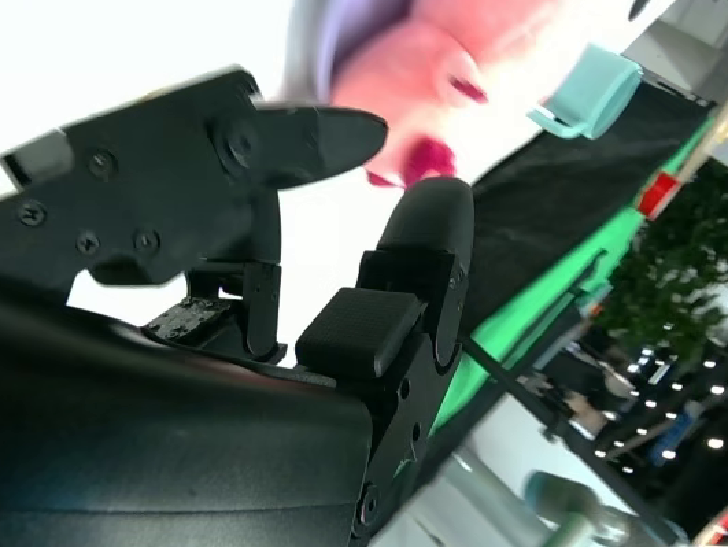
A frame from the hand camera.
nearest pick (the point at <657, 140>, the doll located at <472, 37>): the doll located at <472, 37>
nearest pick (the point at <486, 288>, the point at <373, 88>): the point at <373, 88>
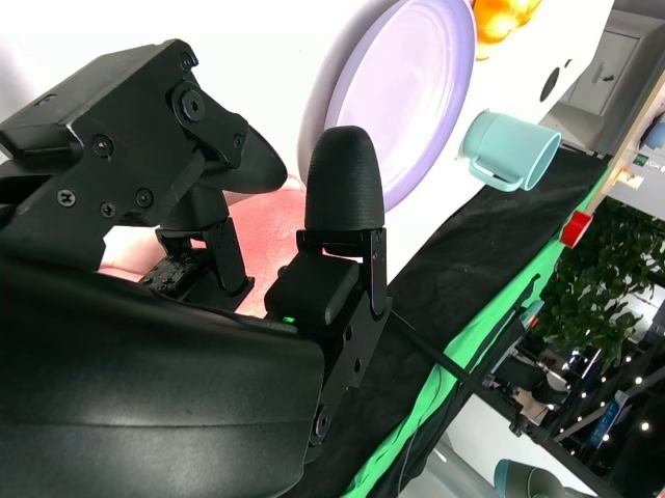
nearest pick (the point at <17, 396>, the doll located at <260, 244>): the point at <17, 396>
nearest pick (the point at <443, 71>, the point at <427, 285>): the point at <443, 71>
